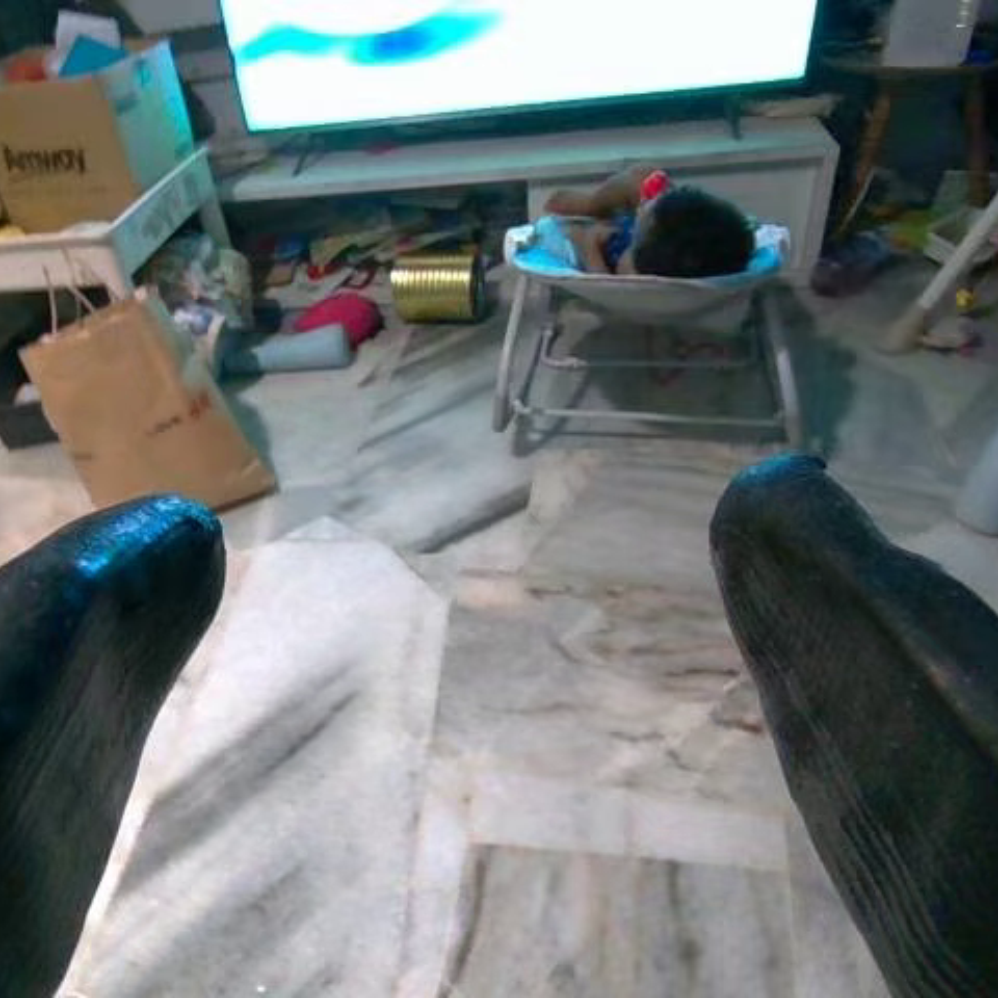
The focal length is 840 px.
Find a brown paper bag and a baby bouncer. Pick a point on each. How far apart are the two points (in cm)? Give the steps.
Brown paper bag: pixel (144, 425), depth ≈ 128.8 cm
Baby bouncer: pixel (720, 306), depth ≈ 114.5 cm
Difference across the image ≈ 84.1 cm
Depth difference = 128.8 − 114.5 = 14.3 cm
Straight-line distance = √(difference across the image² + depth difference²) = √(84.1² + 14.3²) = 85.3 cm
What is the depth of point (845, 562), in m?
0.08
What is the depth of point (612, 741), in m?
0.97
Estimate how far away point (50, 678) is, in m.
0.07
